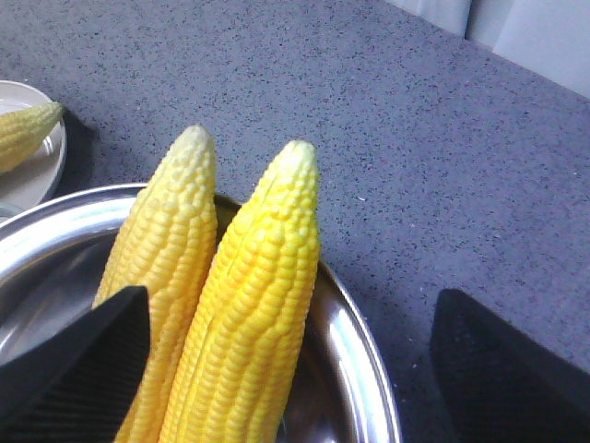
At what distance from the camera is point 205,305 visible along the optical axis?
0.189m

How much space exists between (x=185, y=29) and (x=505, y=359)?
49.7cm

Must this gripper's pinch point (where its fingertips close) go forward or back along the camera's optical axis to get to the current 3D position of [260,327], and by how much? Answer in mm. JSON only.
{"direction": "forward", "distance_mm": 57}

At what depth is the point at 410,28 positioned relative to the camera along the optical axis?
0.472m

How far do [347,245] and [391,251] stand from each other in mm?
34

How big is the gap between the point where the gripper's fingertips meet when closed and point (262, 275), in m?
0.055

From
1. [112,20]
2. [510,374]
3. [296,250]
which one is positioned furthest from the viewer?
[112,20]

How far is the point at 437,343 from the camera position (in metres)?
0.119

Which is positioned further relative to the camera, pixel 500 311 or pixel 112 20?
pixel 112 20

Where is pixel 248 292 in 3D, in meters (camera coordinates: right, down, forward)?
(-0.018, 0.032, 0.176)

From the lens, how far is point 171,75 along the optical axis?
0.469 m

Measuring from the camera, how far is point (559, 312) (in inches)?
12.69

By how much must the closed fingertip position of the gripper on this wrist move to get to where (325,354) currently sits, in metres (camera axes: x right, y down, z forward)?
(0.013, 0.035, 0.082)

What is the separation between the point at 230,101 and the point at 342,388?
1.053ft

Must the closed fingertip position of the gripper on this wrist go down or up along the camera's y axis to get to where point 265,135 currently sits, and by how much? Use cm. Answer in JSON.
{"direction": "up", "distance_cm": 9.7}

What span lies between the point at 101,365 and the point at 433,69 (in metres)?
0.421

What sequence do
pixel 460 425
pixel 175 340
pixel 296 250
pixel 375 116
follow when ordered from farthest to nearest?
pixel 375 116 → pixel 175 340 → pixel 296 250 → pixel 460 425

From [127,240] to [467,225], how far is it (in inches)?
10.14

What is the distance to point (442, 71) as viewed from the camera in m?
0.439

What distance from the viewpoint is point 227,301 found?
0.180 m

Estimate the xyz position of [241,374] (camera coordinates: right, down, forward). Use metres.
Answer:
(-0.022, 0.066, 0.183)

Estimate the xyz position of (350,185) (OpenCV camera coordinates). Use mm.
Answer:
(46, -18, 383)

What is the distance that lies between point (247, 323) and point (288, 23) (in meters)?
0.396

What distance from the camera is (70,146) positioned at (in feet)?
1.414

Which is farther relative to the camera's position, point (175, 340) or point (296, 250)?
point (175, 340)

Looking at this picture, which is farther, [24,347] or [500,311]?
[500,311]

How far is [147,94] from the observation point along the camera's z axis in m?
0.459
